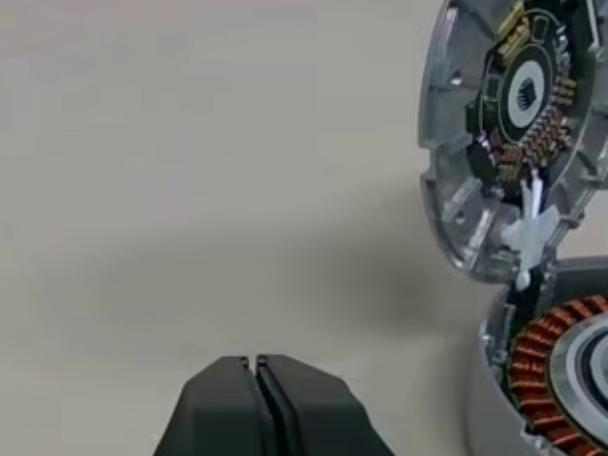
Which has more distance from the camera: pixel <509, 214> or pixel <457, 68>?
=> Pixel <509, 214>
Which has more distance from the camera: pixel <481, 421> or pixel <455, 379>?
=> Pixel <455, 379>
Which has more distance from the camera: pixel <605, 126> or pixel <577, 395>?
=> Pixel <605, 126>
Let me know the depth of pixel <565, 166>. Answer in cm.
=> 22.0 centimetres
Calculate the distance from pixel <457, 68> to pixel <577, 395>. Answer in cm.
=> 7.7 centimetres
